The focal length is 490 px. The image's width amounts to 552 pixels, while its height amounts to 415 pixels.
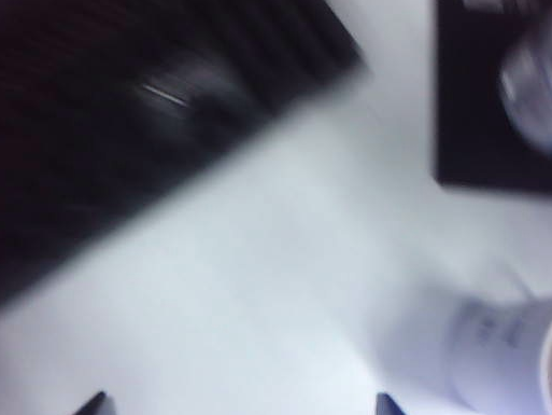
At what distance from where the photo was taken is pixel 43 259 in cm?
28.9

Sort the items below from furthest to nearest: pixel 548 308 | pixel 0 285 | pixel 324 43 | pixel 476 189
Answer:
1. pixel 476 189
2. pixel 324 43
3. pixel 0 285
4. pixel 548 308

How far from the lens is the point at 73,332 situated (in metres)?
0.316

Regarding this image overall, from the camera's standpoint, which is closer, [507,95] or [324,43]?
[324,43]

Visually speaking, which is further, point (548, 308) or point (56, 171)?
point (56, 171)

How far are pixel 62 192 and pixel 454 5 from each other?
31.8cm

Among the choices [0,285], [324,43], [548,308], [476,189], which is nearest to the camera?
[548,308]

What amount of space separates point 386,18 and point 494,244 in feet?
0.617

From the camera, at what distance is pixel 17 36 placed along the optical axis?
0.967ft

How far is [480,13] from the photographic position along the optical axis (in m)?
0.382

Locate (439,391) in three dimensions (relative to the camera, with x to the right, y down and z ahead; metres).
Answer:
(0.110, 0.123, 0.326)

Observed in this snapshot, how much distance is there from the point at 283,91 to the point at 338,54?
44 millimetres

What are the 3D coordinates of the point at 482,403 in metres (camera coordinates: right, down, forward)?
(0.122, 0.116, 0.288)

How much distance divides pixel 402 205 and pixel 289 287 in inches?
3.96

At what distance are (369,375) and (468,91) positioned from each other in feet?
0.727

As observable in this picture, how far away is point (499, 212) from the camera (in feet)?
1.160

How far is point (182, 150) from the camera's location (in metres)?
0.303

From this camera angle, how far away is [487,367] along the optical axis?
0.887 ft

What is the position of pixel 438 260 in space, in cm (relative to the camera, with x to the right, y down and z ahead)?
(11.5, 3.7, 34.4)

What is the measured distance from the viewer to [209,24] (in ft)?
1.011

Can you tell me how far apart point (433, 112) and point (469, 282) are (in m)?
0.128

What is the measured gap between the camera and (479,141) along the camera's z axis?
362 mm

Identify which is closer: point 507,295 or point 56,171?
point 56,171
